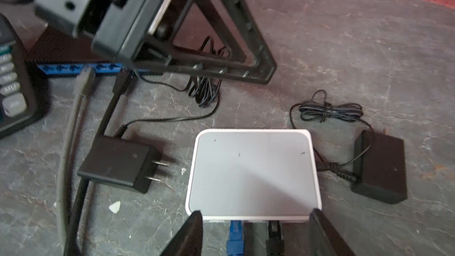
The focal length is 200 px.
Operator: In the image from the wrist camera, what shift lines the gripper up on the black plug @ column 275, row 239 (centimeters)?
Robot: 1.7 centimetres right, 5.8 centimetres down
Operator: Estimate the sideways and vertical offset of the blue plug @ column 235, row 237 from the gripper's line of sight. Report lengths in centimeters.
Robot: 1.2 centimetres left, 5.9 centimetres down
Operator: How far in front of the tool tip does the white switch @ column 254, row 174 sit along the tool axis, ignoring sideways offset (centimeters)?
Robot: approx. 6.0 centimetres
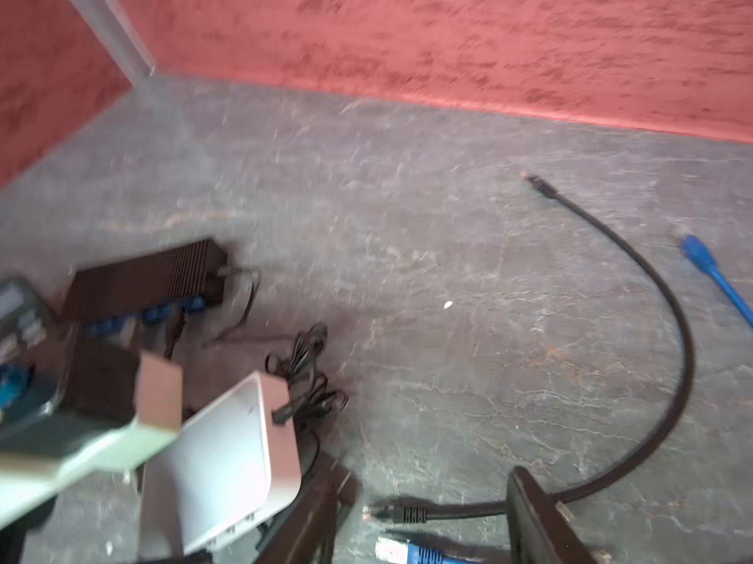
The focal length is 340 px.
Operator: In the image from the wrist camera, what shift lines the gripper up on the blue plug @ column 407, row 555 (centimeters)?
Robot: 0.4 centimetres left, 14.6 centimetres down
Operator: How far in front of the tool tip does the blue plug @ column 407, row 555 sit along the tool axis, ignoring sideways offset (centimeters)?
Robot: approx. 6.1 centimetres
